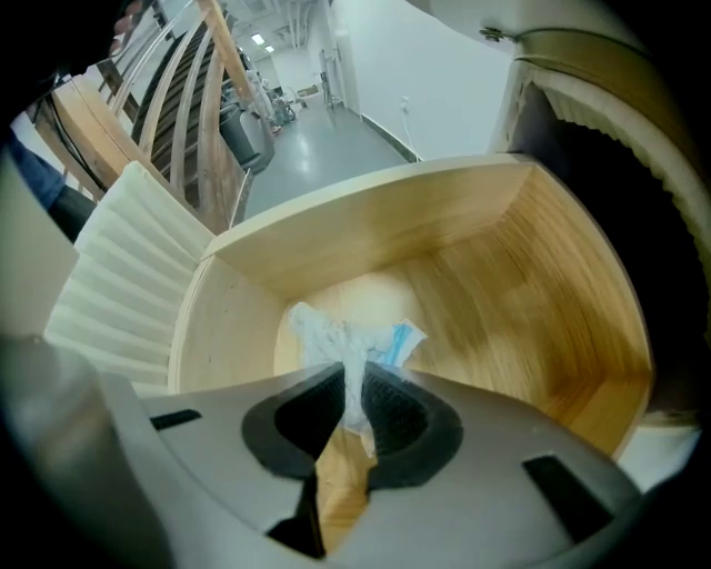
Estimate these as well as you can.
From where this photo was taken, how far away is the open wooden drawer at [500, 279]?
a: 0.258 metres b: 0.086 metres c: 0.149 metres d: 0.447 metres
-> c
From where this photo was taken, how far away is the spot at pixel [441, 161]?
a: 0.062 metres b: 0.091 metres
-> b
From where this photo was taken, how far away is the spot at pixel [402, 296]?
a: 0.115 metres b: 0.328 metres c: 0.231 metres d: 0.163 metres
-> d
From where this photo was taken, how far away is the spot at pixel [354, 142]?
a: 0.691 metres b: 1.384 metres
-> b
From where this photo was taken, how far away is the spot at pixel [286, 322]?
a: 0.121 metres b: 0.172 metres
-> b
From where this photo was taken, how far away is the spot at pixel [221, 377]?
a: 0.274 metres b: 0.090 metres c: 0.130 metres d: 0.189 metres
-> b
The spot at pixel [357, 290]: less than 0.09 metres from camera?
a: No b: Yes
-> a
